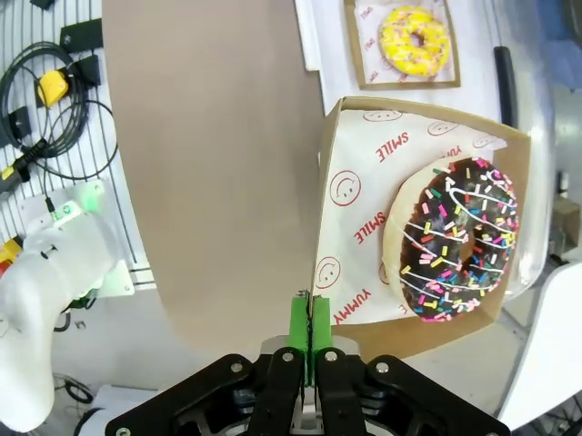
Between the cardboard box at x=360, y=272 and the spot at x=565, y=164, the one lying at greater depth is the spot at x=565, y=164.
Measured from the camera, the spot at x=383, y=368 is 96mm away.
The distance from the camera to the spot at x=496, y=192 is 153mm.
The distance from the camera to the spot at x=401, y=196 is 164mm.
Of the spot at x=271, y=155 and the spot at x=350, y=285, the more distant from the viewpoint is the spot at x=271, y=155.
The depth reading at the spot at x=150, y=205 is 426mm.
